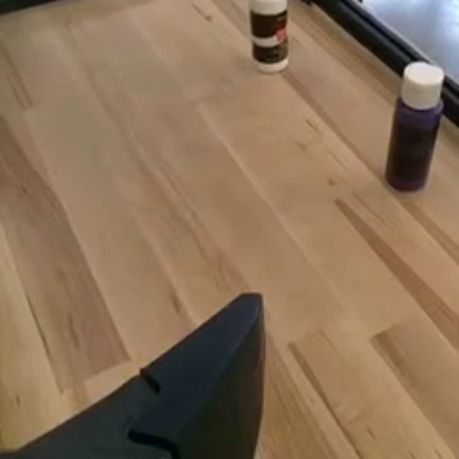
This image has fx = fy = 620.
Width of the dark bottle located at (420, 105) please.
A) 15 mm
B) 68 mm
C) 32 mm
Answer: C
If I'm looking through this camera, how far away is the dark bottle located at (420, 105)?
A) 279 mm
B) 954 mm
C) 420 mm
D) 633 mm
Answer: C
